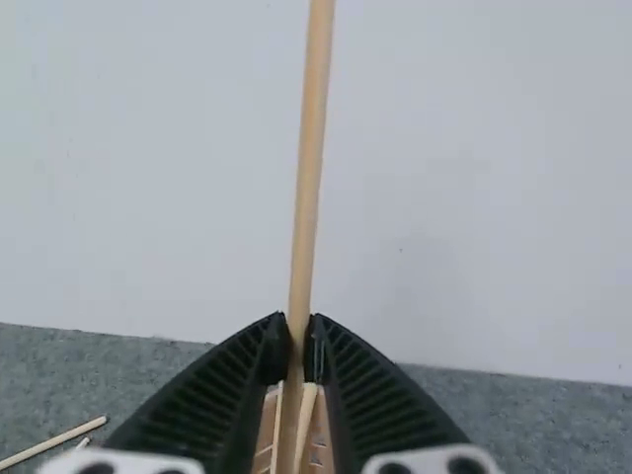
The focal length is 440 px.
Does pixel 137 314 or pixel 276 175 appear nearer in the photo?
pixel 276 175

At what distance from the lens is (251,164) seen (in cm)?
33.7

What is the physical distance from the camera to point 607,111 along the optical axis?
306 millimetres

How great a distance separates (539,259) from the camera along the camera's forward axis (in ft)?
1.22

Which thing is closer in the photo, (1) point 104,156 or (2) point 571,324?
(1) point 104,156

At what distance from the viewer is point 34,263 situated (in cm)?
39.6

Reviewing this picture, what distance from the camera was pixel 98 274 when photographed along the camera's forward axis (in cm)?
40.0

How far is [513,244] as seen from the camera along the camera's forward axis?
0.37 m

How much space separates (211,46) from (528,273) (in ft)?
1.00

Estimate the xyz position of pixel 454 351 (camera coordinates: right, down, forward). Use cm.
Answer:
(12.4, 10.9, 43.0)

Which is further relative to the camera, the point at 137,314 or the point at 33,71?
the point at 137,314

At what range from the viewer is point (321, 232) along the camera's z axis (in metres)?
0.37

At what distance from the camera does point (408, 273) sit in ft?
1.26

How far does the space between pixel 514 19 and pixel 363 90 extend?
0.10 meters

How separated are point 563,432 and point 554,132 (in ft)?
0.83

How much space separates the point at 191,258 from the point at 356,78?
0.675ft

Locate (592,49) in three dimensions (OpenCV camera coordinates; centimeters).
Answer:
(16.9, -11.9, 28.3)

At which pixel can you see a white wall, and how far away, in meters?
[474, 148], 0.322 meters
